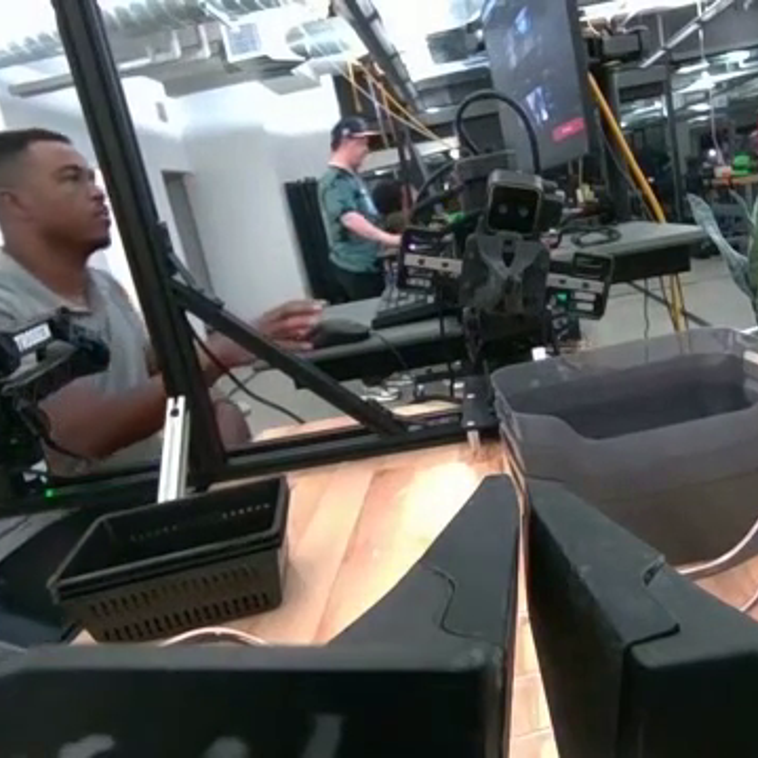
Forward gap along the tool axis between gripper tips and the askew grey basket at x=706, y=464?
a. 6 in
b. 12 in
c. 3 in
b
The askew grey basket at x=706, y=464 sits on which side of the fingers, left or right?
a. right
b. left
a
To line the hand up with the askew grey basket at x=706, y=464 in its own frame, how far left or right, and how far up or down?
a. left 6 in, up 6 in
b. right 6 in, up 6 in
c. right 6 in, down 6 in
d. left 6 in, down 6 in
c
